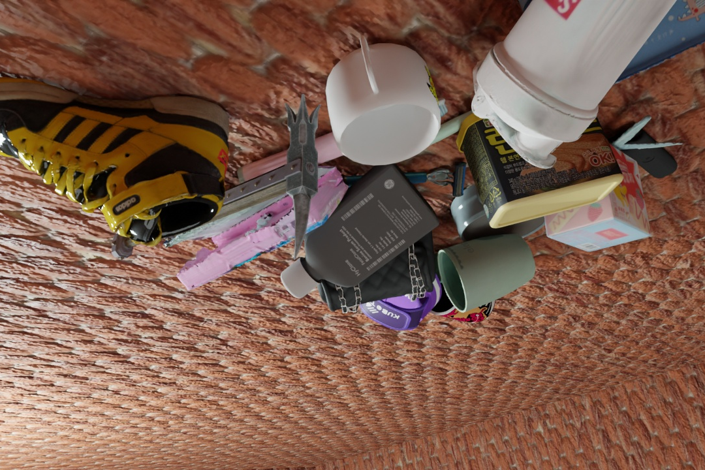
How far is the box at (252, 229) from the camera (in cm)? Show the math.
Edge pixels: (179, 270), (346, 189)
Actual size across the view ≈ 20.3 cm
Size in pixels = √((346 - 179)² + (270 - 189)²) = 186 px
Focal length ≈ 600 px
Depth = focal length × actual size / size in pixels = 600 × 20.3 / 186 = 65.5 cm
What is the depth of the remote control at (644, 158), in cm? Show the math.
Edge pixels: (620, 129), (671, 174)
Actual size across the view ≈ 8.1 cm
Size in pixels = √((671 - 620)² + (174 - 129)²) = 68 px
Depth = focal length × actual size / size in pixels = 600 × 8.1 / 68 = 71.5 cm
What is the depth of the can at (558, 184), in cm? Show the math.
Edge pixels: (470, 171), (621, 171)
Actual size across the view ≈ 14.9 cm
Size in pixels = 621 - 470 = 151 px
Depth = focal length × actual size / size in pixels = 600 × 14.9 / 151 = 59.2 cm
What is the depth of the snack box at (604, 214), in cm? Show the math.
Edge pixels: (544, 217), (647, 217)
Actual size across the view ≈ 11.6 cm
Size in pixels = 647 - 544 = 103 px
Depth = focal length × actual size / size in pixels = 600 × 11.6 / 103 = 67.6 cm
